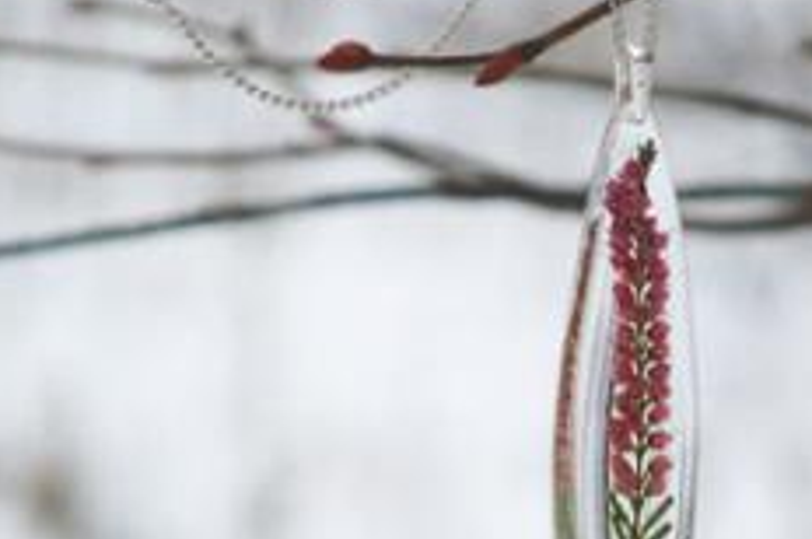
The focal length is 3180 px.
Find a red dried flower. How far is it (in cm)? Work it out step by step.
Position in the image: (638, 334)
Opposite edges: (635, 152), (642, 502)
Apparent size = √((642 - 635)² + (502 - 152)²) = 350 px
Actual size ≈ 3.7 cm
Distance from the camera = focal length · actual size / apparent size = 3180 · 3.7 / 350 = 33.6 cm
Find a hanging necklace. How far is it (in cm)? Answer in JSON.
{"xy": [628, 316], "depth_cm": 33.7}
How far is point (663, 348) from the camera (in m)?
0.34
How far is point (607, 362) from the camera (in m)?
0.34
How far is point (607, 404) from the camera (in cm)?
33.8
